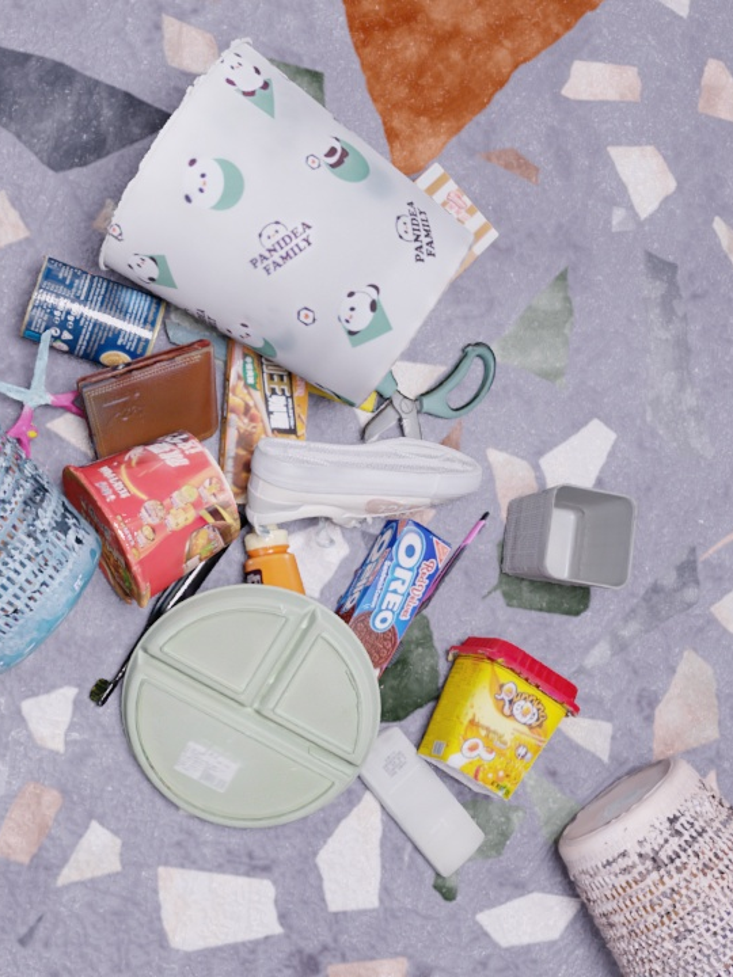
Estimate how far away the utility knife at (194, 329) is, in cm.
117.9
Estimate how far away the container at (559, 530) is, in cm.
120.7
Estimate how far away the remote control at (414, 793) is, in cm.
118.6
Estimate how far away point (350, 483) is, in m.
1.101
